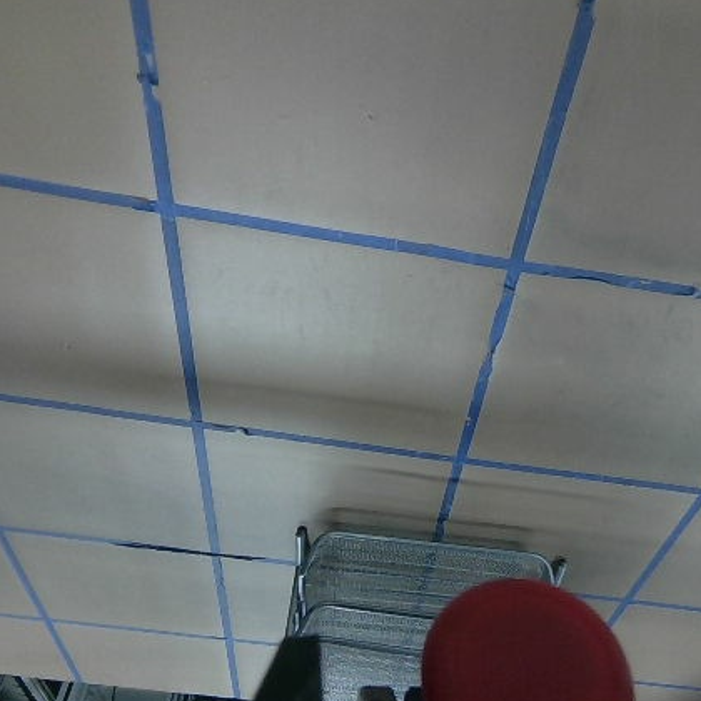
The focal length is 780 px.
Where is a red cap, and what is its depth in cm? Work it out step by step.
Position in the image: (528, 693)
Edges: (423, 678), (630, 678)
Apparent span = 630 - 423 = 207 px
Actual span ≈ 3.7 cm
Depth = focal length * actual span / apparent span = 780 * 3.7 / 207 = 13.9 cm
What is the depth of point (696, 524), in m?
0.75
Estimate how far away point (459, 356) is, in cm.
58.6
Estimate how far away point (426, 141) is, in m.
0.44
